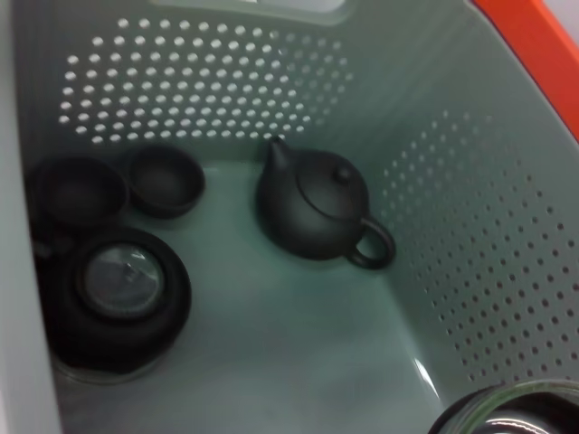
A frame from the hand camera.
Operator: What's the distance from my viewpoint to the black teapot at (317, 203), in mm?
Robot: around 346 millimetres
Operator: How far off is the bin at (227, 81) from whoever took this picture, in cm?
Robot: around 32.0 centimetres
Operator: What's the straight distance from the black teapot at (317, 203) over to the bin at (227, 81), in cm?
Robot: around 9.2 centimetres
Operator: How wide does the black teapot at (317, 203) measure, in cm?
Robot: around 8.5 centimetres
